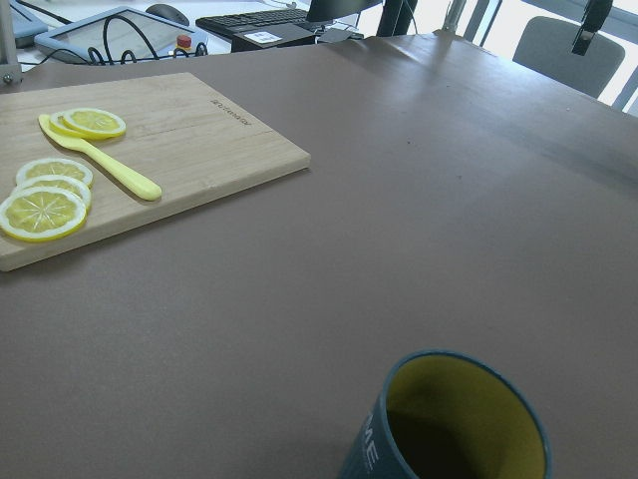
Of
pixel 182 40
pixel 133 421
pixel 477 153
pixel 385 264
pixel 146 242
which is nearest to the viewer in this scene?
pixel 133 421

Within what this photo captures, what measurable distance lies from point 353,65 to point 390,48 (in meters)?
0.217

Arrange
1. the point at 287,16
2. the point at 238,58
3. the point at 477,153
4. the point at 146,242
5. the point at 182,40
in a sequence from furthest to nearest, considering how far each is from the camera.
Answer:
the point at 287,16 > the point at 182,40 > the point at 238,58 > the point at 477,153 > the point at 146,242

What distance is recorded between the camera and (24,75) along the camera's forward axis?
1.777 feet

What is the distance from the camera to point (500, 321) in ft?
1.374

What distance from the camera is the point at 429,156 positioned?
0.660m

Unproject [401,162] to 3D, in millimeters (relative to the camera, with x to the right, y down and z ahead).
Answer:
(110, -108, 624)

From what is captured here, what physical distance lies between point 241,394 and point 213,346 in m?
0.042

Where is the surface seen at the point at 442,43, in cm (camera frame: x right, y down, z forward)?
(32.5, -52.8, 123.1)

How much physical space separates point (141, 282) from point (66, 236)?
6.6 cm

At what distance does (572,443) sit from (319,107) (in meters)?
0.536

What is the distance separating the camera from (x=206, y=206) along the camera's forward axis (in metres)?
0.446

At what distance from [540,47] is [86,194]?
2.352 meters

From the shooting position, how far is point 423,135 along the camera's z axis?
2.340 feet

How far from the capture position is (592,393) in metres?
0.377

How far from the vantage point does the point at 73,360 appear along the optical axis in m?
0.291

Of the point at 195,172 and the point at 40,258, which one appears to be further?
the point at 195,172

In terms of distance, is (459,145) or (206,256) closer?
(206,256)

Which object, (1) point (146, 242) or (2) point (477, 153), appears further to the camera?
(2) point (477, 153)

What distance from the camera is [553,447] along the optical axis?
1.073ft

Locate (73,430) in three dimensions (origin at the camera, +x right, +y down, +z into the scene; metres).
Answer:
(-0.138, 0.105, 0.258)

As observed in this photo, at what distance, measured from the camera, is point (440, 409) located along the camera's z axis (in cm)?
25.8

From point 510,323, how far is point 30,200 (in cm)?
41.4
